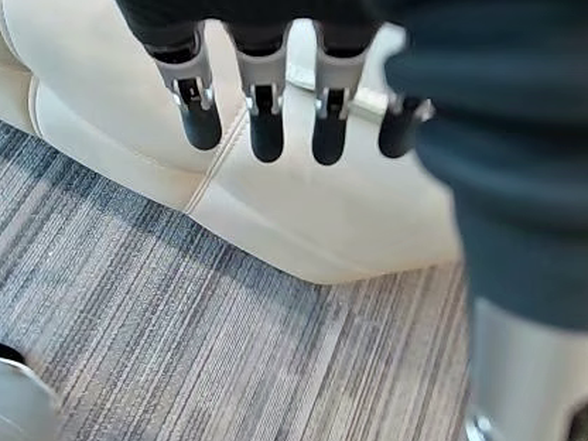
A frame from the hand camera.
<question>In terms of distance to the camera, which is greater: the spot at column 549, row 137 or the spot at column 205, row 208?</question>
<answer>Probably the spot at column 205, row 208.</answer>
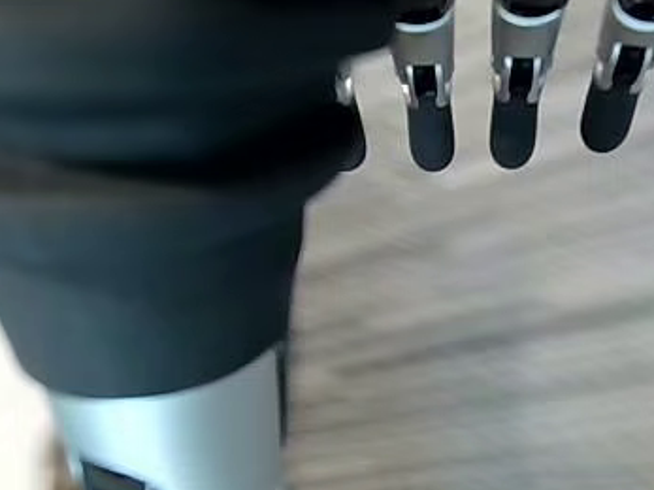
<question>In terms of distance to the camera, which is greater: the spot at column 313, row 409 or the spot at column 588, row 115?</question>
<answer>Probably the spot at column 313, row 409.</answer>
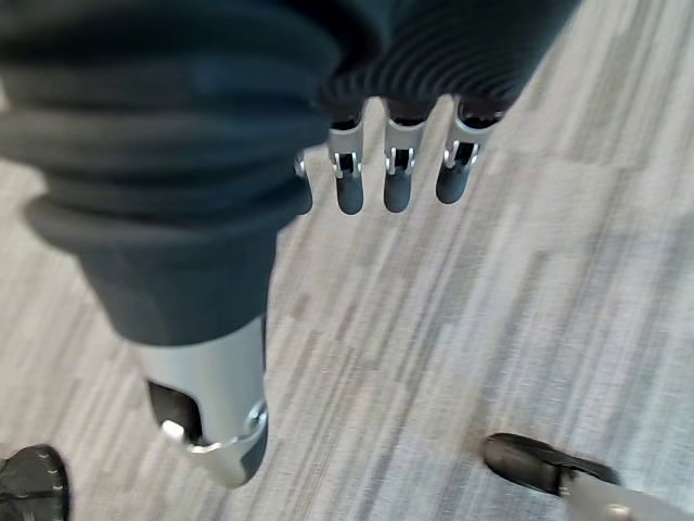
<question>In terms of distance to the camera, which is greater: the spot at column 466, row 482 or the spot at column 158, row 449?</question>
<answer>Probably the spot at column 158, row 449.</answer>
